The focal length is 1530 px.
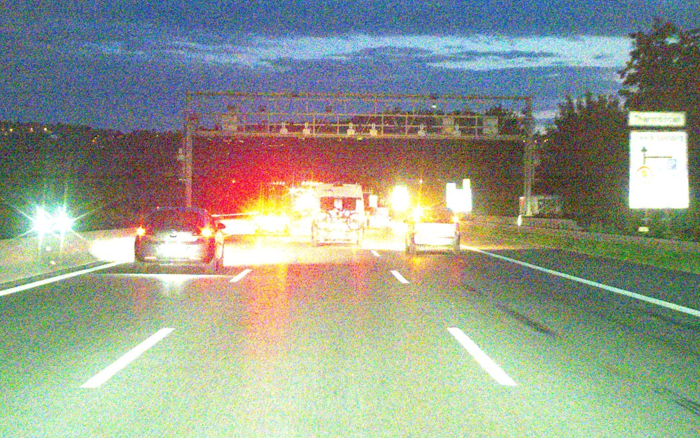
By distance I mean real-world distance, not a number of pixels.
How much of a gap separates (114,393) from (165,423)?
63.4 inches

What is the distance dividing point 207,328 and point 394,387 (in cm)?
618

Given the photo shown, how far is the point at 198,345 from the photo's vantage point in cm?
1644

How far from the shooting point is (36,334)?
17.5m

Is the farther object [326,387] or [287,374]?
[287,374]

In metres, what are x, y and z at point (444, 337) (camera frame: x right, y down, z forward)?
(1.09, 1.35, 17.58)

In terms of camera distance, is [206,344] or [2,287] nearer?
[206,344]

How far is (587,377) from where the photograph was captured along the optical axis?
44.8ft

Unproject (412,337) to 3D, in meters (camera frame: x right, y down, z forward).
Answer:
(0.71, 1.35, 17.55)

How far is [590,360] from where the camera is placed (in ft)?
50.1

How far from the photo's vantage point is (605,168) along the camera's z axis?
3092 inches

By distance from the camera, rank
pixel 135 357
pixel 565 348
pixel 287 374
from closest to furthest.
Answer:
pixel 287 374, pixel 135 357, pixel 565 348

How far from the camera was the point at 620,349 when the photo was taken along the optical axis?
16.5 m

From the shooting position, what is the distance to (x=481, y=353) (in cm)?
1579

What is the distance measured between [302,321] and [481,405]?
8.26 meters

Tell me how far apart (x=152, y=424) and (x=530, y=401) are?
3.10 meters

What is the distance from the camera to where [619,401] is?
12008 mm

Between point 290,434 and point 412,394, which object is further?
point 412,394

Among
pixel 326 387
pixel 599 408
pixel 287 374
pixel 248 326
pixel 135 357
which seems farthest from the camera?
pixel 248 326

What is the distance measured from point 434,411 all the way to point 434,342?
5.49 metres

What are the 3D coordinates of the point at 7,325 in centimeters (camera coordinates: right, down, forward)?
(-415, 128, 1857)

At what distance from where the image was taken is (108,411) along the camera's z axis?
438 inches

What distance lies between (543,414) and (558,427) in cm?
65
